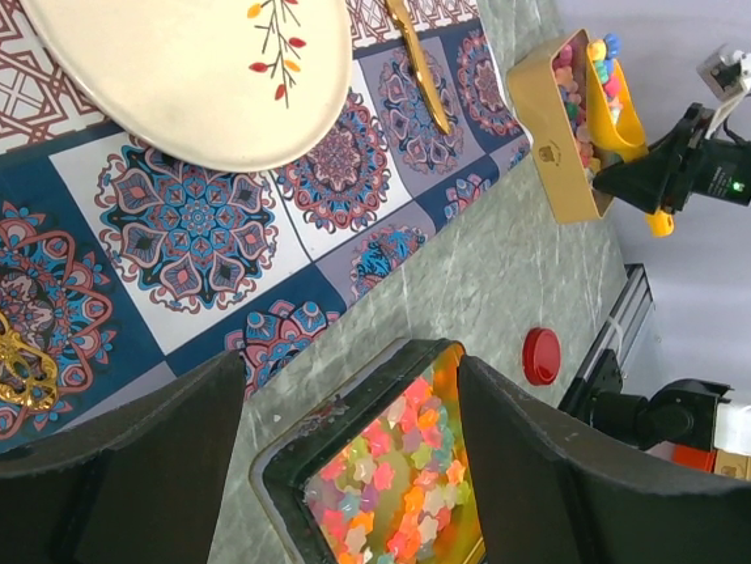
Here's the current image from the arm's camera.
- Along the line the hand is pointing, how far ahead of the fingertips does the point at (0, 347) lie? Tell me briefly.
- The point at (0, 347): 2in.
- Which direction and how far sideways to align the fingertips with the point at (0, 347)? Tell me briefly.
- Around 6in left.
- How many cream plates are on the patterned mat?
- One plate
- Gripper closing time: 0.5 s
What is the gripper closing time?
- The gripper closing time is 0.5 s.
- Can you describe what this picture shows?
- A robot's camera looks down on a gray surface with a patterned mat, a cream plate and containers of colorful little pieces, while another robot arm works at a tan box.
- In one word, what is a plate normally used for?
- Serving
